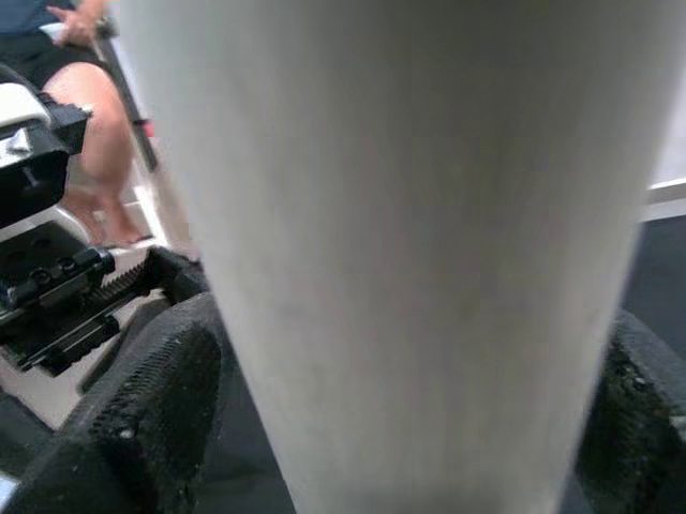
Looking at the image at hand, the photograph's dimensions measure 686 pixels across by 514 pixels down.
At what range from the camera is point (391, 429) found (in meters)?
0.06

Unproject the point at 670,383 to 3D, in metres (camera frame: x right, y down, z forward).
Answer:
(0.046, 0.018, 0.060)

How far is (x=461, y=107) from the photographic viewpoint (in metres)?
0.04

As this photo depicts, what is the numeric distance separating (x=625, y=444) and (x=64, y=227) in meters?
0.21

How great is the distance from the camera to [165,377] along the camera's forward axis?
67 mm

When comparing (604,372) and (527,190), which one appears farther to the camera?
(604,372)

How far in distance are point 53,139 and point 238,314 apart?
0.480 feet

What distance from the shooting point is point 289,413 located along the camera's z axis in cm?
6.5

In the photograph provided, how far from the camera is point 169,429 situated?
6.6 centimetres

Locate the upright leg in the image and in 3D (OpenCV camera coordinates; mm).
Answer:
[398,214], at (6, -4, 45)

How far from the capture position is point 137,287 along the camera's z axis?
0.22 m

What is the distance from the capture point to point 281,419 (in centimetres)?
6.7

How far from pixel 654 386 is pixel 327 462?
48 mm

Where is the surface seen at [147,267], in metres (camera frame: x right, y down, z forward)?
(-0.097, 0.007, 0.223)

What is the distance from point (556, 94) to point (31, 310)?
0.649 feet

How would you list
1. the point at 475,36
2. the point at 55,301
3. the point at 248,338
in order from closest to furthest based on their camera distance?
the point at 475,36 → the point at 248,338 → the point at 55,301

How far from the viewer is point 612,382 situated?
66 millimetres

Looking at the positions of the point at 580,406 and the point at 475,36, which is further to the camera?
the point at 580,406
